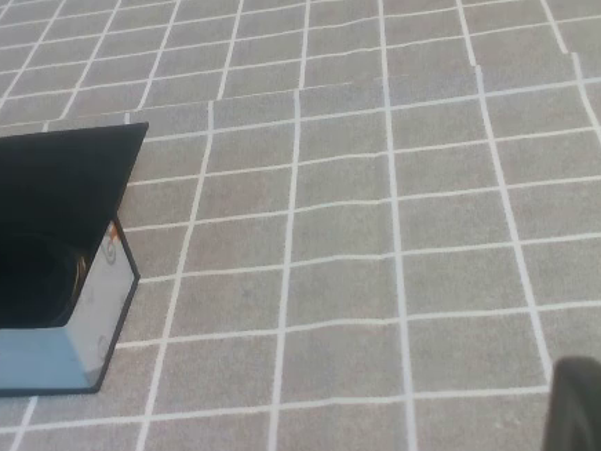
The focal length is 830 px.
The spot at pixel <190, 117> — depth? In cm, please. 49.1 cm
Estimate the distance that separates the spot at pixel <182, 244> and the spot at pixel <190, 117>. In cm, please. 11.9 cm
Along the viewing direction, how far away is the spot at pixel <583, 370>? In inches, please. 4.3 in
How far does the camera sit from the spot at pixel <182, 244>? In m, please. 0.396 m
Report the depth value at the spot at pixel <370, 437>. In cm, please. 29.0 cm
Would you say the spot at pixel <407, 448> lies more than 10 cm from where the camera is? yes
